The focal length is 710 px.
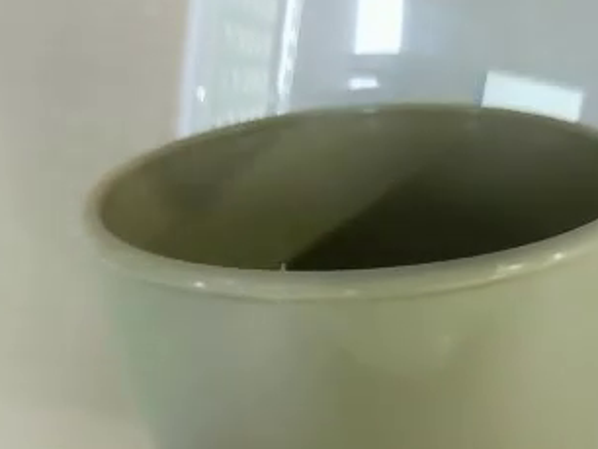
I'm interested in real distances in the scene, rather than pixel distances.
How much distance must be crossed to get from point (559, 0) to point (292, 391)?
0.663 feet

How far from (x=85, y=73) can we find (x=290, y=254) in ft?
0.513

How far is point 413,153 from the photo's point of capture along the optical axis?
0.416 ft

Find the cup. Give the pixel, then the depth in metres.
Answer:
(380, 393), 0.069 metres

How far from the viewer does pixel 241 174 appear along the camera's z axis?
0.408 ft

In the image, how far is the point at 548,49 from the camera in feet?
0.754

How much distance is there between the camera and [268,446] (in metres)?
0.076

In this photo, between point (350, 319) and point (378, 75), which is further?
point (378, 75)

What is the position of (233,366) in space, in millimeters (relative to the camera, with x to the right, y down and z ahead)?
(-7, 15, 72)

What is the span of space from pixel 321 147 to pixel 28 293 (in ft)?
0.633

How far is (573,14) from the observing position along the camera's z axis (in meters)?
0.226

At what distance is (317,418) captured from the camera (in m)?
0.072

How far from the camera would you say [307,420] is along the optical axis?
0.073 meters

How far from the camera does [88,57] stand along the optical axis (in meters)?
0.251

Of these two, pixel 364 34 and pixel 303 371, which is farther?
pixel 364 34

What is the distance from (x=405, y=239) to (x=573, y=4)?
142 mm

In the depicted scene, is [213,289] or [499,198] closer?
[213,289]

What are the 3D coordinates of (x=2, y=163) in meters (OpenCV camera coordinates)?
(-0.117, -0.026, 0.265)
